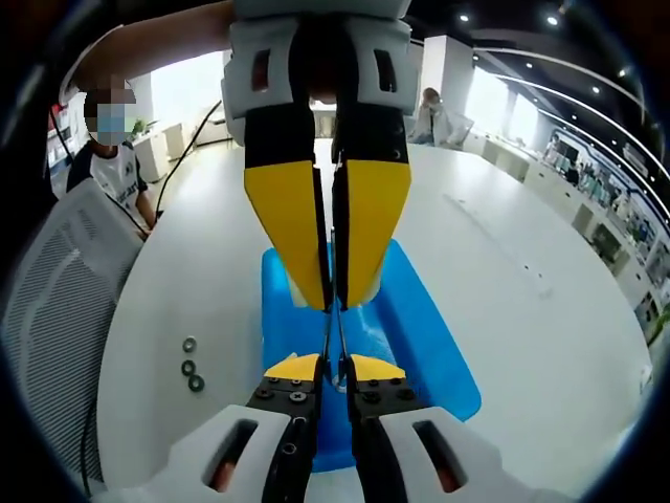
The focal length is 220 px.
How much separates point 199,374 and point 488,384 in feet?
0.831

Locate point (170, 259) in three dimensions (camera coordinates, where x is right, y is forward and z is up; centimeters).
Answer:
(-22.5, 23.4, -0.5)

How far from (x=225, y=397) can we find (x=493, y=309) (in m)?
0.282

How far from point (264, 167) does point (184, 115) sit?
470.3cm

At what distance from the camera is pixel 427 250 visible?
27.7 cm

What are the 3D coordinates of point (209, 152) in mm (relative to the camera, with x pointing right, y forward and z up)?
(-2204, 3039, 1775)

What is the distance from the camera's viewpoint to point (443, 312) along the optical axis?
0.204 meters

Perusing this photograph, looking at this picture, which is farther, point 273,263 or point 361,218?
point 273,263

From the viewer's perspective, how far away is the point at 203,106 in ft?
9.269

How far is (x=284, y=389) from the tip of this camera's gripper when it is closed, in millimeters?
60

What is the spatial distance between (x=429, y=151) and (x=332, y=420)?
2.826ft

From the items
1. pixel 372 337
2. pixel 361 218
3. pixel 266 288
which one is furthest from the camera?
pixel 372 337

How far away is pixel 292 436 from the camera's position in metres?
0.047

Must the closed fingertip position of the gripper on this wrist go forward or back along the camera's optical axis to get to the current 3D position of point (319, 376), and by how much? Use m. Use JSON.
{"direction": "back", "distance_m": 0.041}

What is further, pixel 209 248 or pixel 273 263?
pixel 209 248

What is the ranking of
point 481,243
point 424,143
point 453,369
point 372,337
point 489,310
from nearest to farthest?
1. point 453,369
2. point 372,337
3. point 489,310
4. point 481,243
5. point 424,143

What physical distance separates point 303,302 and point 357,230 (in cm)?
2.8

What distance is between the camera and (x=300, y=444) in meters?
0.045

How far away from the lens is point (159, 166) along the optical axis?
7.199 feet

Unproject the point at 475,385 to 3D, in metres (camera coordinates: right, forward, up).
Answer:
(0.084, 0.099, -0.079)

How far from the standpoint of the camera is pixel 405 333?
0.176 meters

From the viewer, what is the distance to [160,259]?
232 millimetres

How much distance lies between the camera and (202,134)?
126.55 inches

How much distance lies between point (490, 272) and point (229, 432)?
1.047ft

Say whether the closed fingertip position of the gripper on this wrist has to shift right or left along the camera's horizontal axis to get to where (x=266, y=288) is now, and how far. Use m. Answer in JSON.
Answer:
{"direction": "left", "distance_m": 0.056}

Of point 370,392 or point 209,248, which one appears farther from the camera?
point 209,248

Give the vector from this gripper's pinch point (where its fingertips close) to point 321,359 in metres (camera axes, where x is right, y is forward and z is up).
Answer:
(-0.012, -0.027, 0.011)
